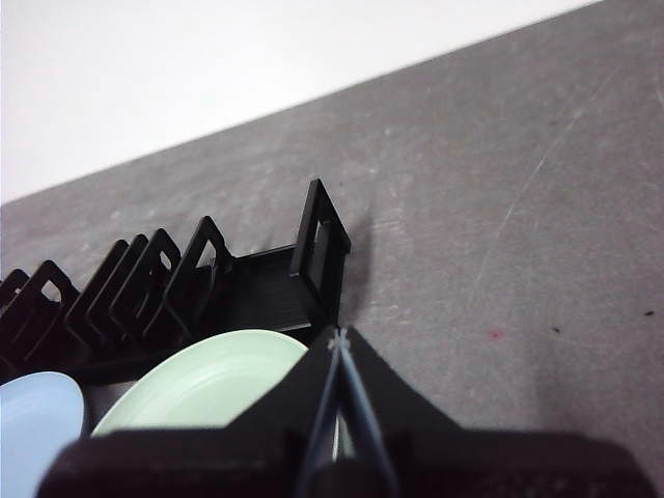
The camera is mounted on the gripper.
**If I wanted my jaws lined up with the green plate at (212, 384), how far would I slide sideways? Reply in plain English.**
Probably 9.2cm to the left.

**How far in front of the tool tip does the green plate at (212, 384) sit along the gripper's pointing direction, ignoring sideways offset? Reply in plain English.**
16.6cm along the approach axis.

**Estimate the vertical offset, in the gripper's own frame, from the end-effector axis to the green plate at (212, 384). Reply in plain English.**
Target offset 14.3cm down.

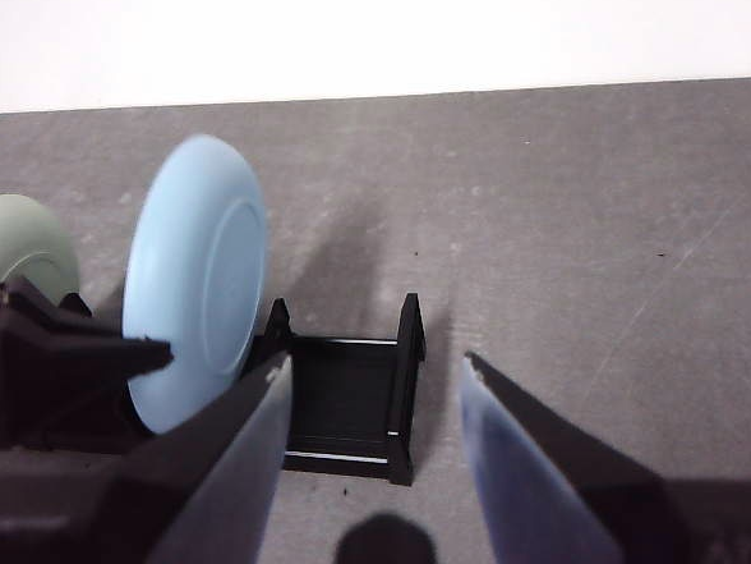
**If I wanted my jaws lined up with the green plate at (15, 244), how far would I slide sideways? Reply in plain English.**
Probably 25.8cm to the left.

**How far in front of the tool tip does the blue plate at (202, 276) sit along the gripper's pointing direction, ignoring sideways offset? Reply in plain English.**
19.2cm along the approach axis.

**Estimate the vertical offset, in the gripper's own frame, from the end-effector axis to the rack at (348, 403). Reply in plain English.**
Target offset 20.9cm down.

